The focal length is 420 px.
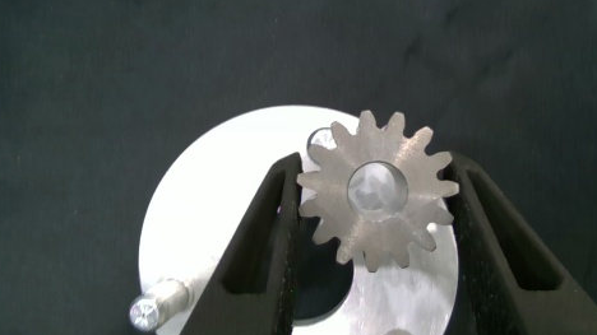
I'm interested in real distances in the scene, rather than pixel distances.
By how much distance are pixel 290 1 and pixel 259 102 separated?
45 mm

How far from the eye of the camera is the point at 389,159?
0.103 metres

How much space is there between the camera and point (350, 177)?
0.338 feet

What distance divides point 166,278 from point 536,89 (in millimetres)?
176

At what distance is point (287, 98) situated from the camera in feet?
0.595

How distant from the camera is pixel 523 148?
0.165 m

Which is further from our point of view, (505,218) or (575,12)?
(575,12)

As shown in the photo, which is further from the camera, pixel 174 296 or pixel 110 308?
pixel 110 308

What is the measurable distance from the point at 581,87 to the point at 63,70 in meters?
0.225

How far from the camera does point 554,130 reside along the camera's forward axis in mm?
163

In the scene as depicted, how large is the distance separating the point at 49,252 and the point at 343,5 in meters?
0.175

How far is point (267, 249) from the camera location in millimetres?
95

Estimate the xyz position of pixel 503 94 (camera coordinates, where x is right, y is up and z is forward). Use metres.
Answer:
(0.085, 0.030, 0.166)

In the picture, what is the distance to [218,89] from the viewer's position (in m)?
0.186

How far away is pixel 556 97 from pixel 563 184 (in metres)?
0.036

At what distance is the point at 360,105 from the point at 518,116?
6.6cm

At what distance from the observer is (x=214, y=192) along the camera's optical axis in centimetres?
18.1

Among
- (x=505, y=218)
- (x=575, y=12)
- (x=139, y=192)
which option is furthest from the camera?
(x=139, y=192)

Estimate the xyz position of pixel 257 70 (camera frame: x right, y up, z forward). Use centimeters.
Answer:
(-1.7, 4.2, 18.3)

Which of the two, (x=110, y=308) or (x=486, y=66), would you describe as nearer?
(x=486, y=66)

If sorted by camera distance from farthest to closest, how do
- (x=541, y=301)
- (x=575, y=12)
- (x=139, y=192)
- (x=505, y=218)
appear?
(x=139, y=192) → (x=575, y=12) → (x=505, y=218) → (x=541, y=301)

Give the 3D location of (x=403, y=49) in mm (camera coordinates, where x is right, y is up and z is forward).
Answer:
(44, 50, 173)

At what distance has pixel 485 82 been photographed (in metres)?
0.167
